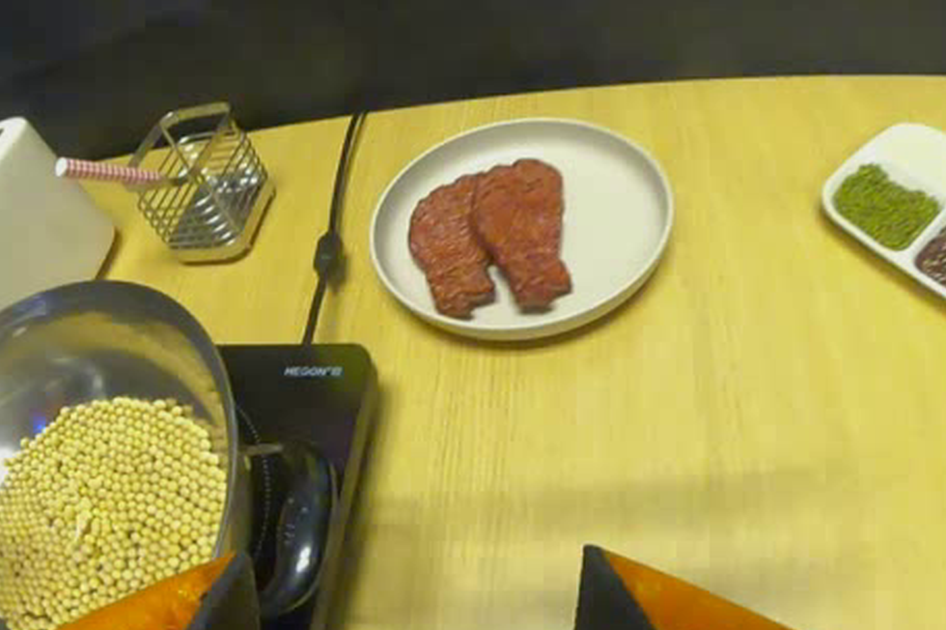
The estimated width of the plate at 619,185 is 21.2cm.
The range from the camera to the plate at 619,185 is 45.8cm.
